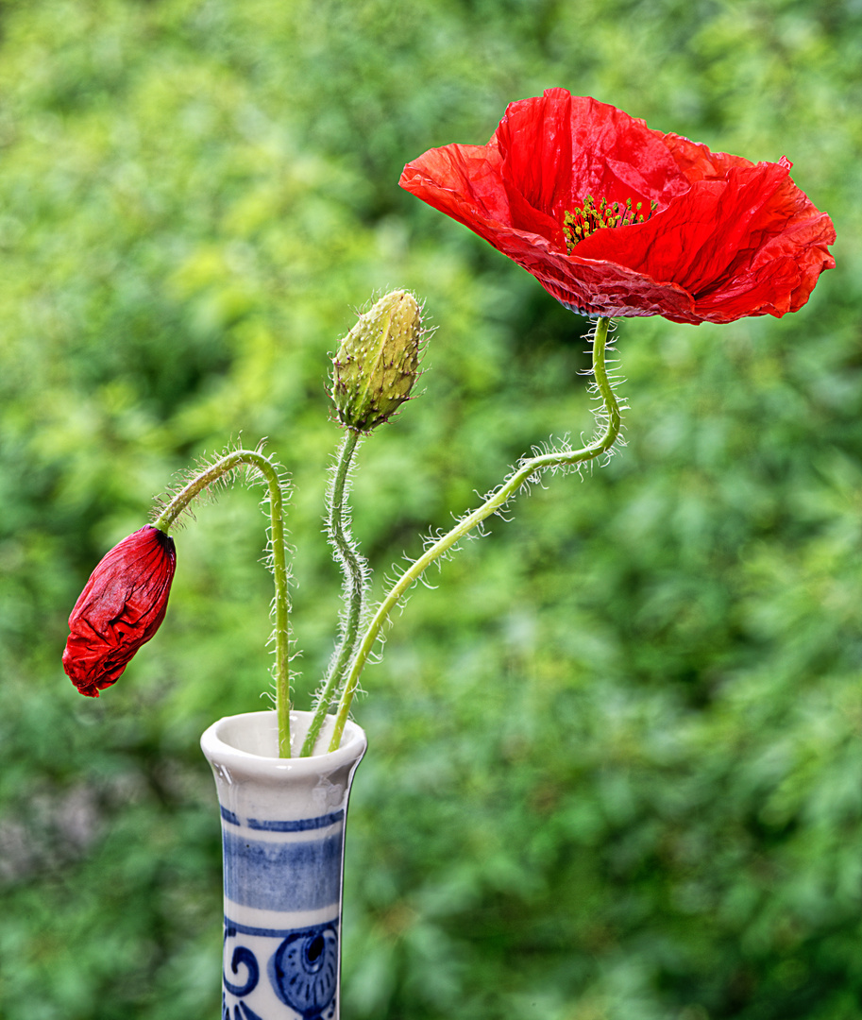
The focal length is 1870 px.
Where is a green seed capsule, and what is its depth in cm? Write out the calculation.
Pixel: (378, 362)
Edge pixels: (352, 428), (405, 291)
Span in pixels = √((405 - 352)² + (428 - 291)²) = 147 px
True span ≈ 2.6 cm
Depth = focal length · true span / span in pixels = 1870 · 2.6 / 147 = 33.1 cm
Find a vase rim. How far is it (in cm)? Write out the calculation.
Pixel: (277, 764)
Edge pixels: (201, 738), (364, 750)
Span in pixels = √((364 - 201)² + (750 - 738)²) = 163 px
True span ≈ 3.0 cm
Depth = focal length · true span / span in pixels = 1870 · 3.0 / 163 = 34.4 cm
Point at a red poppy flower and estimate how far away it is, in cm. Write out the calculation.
Pixel: (631, 214)
Edge pixels: (416, 160), (833, 266)
Span in pixels = √((833 - 416)² + (266 - 160)²) = 430 px
True span ≈ 7.7 cm
Depth = focal length · true span / span in pixels = 1870 · 7.7 / 430 = 33.5 cm
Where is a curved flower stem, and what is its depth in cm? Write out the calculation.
Pixel: (485, 511)
Edge pixels: (329, 750), (608, 321)
Span in pixels = √((608 - 329)² + (750 - 321)²) = 512 px
True span ≈ 9.2 cm
Depth = focal length · true span / span in pixels = 1870 · 9.2 / 512 = 33.6 cm
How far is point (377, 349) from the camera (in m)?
0.335
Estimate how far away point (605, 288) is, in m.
0.316
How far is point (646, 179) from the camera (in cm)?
35.4
